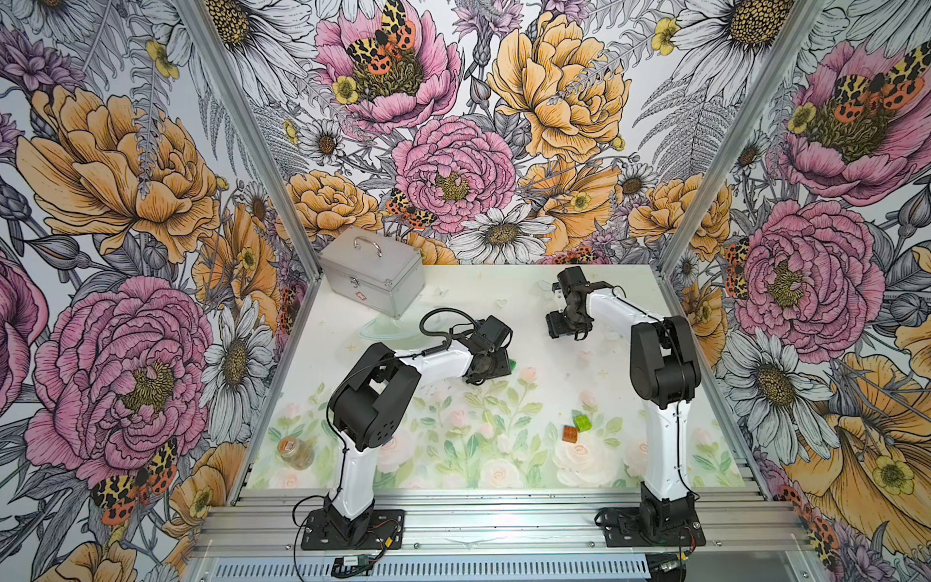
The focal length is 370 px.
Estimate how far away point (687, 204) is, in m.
1.100
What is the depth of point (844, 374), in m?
0.674
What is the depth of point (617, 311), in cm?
69.0
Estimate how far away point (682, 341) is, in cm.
60.2
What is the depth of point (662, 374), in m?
0.592
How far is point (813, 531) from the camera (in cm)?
73.9
